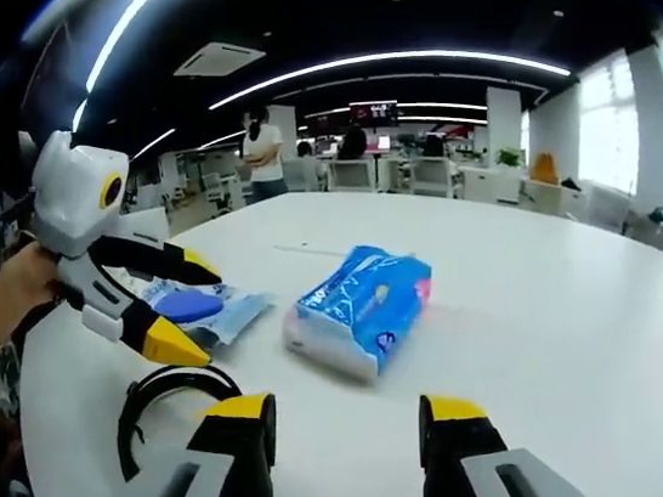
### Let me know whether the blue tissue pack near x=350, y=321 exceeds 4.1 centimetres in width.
Yes.

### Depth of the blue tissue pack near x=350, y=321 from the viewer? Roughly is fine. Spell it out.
Eighteen centimetres.

